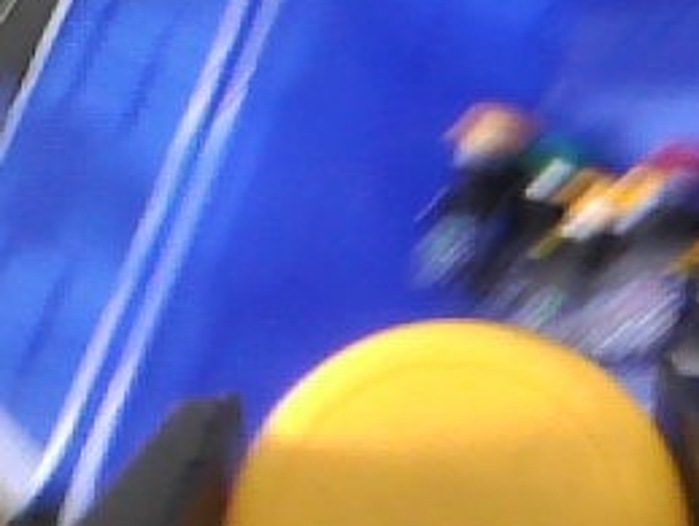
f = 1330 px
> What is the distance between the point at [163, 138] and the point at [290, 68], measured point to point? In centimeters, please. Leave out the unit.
44.5
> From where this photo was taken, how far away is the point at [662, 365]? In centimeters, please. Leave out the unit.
48.1
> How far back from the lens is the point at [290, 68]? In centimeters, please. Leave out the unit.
62.1
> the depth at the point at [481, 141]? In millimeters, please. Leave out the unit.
607
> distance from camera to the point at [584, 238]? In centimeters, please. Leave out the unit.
57.1
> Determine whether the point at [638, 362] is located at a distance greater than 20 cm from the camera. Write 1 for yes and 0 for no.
1
